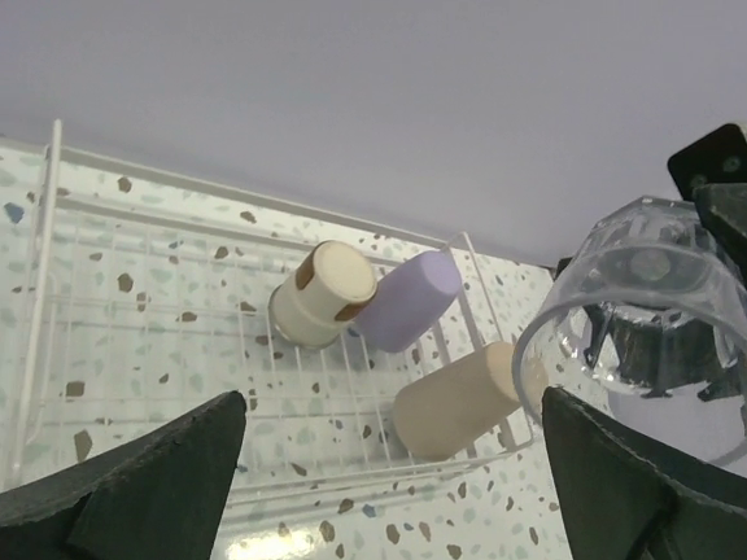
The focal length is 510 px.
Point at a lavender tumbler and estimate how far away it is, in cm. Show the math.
Pixel: (418, 292)
Edges: (367, 341), (452, 257)
Span in pixels = sqrt((452 - 367)^2 + (341 - 257)^2) = 120 px
True span ≈ 12.5 cm
Depth = focal length * true span / span in pixels = 510 * 12.5 / 120 = 53.1 cm
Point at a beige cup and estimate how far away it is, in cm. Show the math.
Pixel: (446, 408)
Edges: (443, 367), (478, 436)
Span in pixels = sqrt((478 - 443)^2 + (436 - 367)^2) = 77 px
True span ≈ 7.2 cm
Depth = focal length * true span / span in pixels = 510 * 7.2 / 77 = 47.7 cm
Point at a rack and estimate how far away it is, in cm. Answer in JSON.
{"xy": [144, 305], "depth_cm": 46.1}
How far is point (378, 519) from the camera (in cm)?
49.4
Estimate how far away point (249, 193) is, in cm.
50.3
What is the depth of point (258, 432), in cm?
46.5
